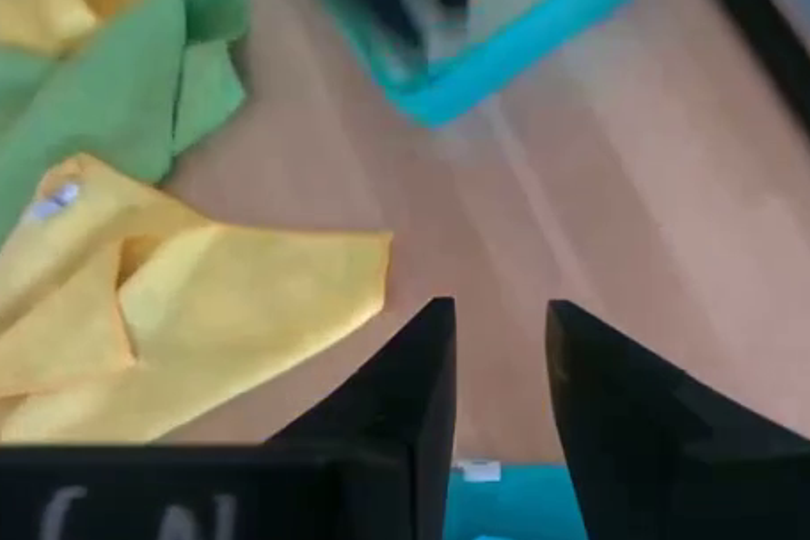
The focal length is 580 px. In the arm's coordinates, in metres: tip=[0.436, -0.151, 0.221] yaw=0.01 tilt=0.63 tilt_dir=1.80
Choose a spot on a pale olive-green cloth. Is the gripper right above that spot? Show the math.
Pale olive-green cloth: at (123, 102)
Spot straight below the gripper: (538, 367)
Offset right in the image ≈ -0.258 m
Offset up in the image ≈ 0.164 m
Image right, in the arm's axes = (cos(yaw), sin(yaw)) = (cos(0.01), sin(0.01)) = (1.000, 0.010)
Image up, in the arm's axes = (-sin(yaw), cos(yaw)) = (-0.010, 1.000)
Move = offset right × image right + offset up × image up = -0.258 × (1.000, 0.010) + 0.164 × (-0.010, 1.000) = (-0.260, 0.161) m
Target = tip + move = (0.436, -0.151) + (-0.260, 0.161) = (0.176, 0.010) m
Distance to move = √((-0.260)² + 0.161²) = 0.306 m
Lined up (within 0.02 m)? 0.306 ≥ 0.02, so no
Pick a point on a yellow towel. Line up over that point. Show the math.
Yellow towel: at (146, 306)
Spot straight below the gripper: (538, 367)
Offset right in the image ≈ -0.231 m
Offset up in the image ≈ 0.033 m
Image right, in the arm's axes = (cos(yaw), sin(yaw)) = (cos(0.01), sin(0.01)) = (1.000, 0.010)
Image up, in the arm's axes = (-sin(yaw), cos(yaw)) = (-0.010, 1.000)
Move = offset right × image right + offset up × image up = -0.231 × (1.000, 0.010) + 0.033 × (-0.010, 1.000) = (-0.231, 0.031) m
Target = tip + move = (0.436, -0.151) + (-0.231, 0.031) = (0.205, -0.120) m
Distance to move = √((-0.231)² + 0.031²) = 0.233 m
Lined up before the move (within 0.02 m)? 0.233 ≥ 0.02, so no
